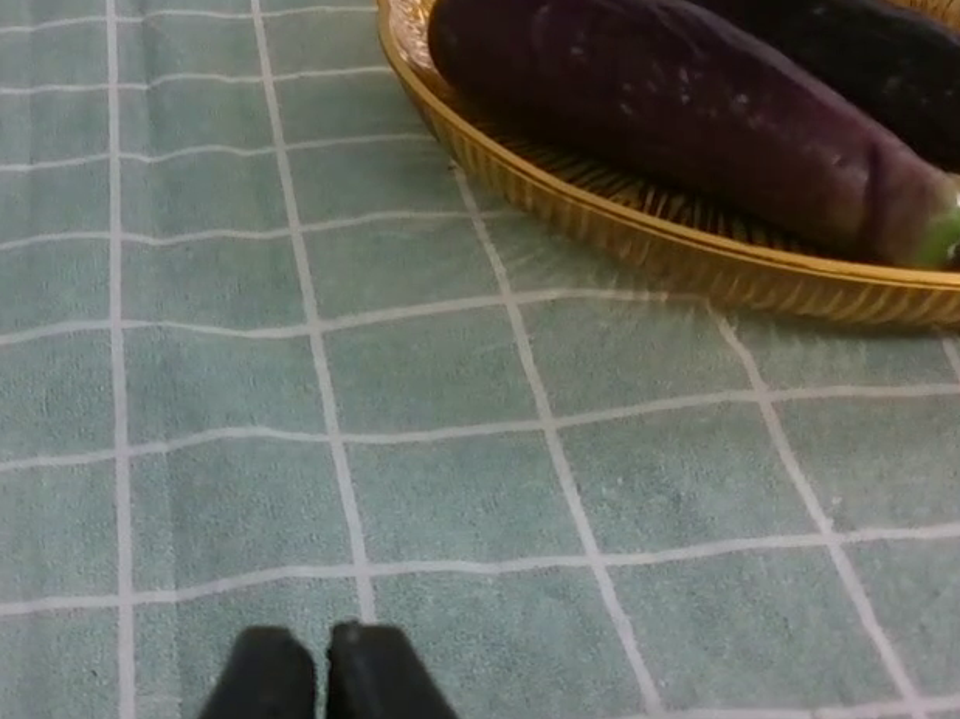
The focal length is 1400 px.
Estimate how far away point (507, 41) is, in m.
0.363
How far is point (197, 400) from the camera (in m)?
0.310
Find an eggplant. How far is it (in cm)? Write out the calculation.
Position in the image: (577, 53)
Endpoints: (698, 192), (757, 39)
Apparent size = √((757 - 698)² + (192 - 39)²) = 164 px
Real size ≈ 3.9 cm
Depth = focal length × real size / apparent size = 1400 × 3.9 / 164 = 33.3 cm
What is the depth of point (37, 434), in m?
0.303
